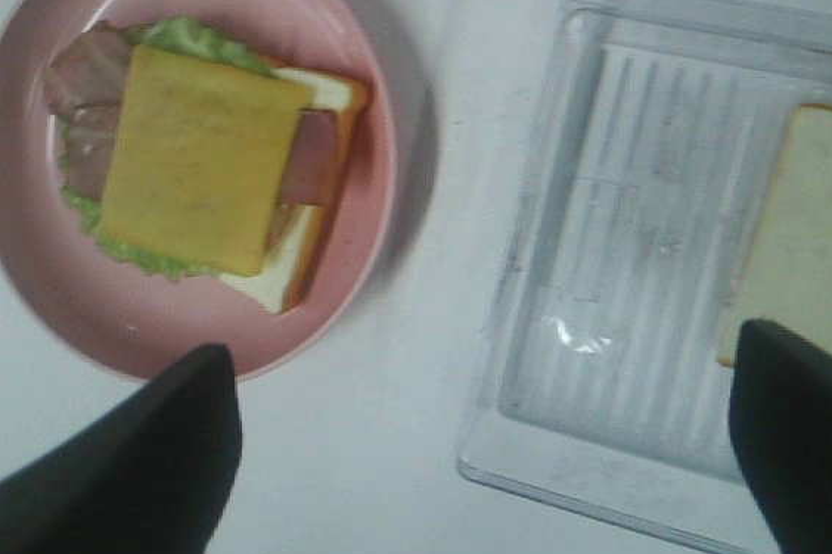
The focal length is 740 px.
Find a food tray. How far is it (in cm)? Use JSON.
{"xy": [671, 89], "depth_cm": 31.2}
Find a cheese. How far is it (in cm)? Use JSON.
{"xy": [207, 131], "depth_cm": 31.9}
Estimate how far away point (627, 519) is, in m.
0.333
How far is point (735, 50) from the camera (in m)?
0.306
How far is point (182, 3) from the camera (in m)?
0.347
